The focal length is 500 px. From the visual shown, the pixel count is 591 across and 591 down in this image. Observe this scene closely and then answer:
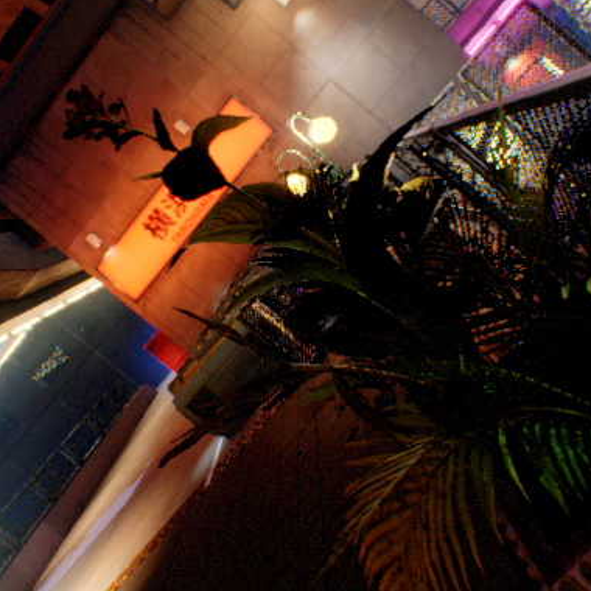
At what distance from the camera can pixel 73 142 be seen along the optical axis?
47.0 ft

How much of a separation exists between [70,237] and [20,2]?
26.0ft

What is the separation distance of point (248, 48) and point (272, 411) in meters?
11.0

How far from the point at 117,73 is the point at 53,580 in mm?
13622

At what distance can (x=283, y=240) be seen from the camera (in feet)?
6.49

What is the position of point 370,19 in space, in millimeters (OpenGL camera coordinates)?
(2157, 7911, -13445)

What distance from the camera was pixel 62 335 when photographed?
41759mm

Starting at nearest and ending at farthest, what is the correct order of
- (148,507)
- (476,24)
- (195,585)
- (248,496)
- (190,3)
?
(195,585) → (248,496) → (148,507) → (190,3) → (476,24)

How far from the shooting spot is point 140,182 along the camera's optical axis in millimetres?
14609

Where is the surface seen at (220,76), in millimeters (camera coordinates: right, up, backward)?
(-2224, 6443, -13837)

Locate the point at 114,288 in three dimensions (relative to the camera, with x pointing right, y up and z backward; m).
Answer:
(-5.69, 0.27, -15.42)

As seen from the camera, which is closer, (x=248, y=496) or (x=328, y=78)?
(x=248, y=496)

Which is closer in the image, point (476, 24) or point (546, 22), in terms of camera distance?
point (546, 22)

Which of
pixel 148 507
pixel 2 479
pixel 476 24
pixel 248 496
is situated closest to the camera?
pixel 248 496

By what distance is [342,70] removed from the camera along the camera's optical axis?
1379 cm

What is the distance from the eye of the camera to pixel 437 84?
13.9 m

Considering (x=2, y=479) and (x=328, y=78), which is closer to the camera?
(x=328, y=78)

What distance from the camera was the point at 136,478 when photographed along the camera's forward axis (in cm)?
1330

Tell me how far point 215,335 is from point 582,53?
613cm

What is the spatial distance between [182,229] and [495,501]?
13714mm

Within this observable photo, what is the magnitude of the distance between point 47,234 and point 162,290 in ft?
13.1

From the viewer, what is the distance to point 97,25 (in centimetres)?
1355

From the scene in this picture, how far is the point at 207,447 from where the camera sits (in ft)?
28.9
